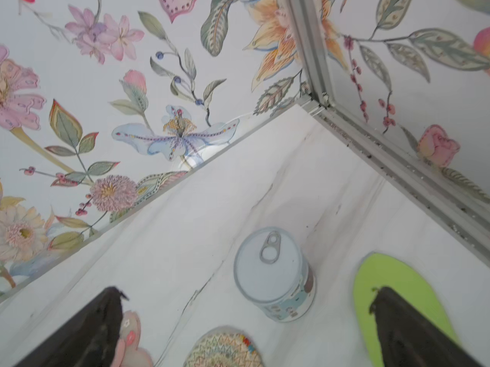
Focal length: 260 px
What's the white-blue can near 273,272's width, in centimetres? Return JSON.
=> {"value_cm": 6.9}
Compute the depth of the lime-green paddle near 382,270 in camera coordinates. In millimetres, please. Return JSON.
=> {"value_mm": 262}
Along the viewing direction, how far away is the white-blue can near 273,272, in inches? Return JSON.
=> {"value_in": 10.0}
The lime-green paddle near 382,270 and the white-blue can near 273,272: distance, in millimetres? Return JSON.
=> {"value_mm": 113}
